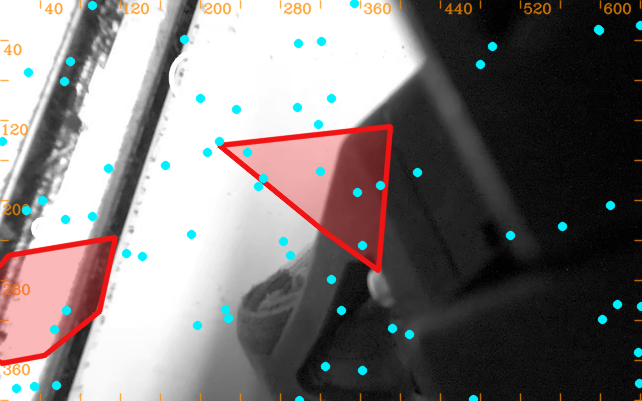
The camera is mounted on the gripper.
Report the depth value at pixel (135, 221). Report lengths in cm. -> 10.0 cm
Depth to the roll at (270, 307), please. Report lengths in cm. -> 9.3 cm
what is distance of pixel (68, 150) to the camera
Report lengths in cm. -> 9.5 cm
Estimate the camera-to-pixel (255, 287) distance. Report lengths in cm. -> 10.4 cm
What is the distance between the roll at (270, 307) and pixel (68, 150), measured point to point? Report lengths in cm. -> 6.3 cm
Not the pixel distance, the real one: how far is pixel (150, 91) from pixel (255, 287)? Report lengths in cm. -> 5.9 cm
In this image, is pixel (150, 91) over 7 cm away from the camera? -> yes
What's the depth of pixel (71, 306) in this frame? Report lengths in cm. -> 9.1 cm
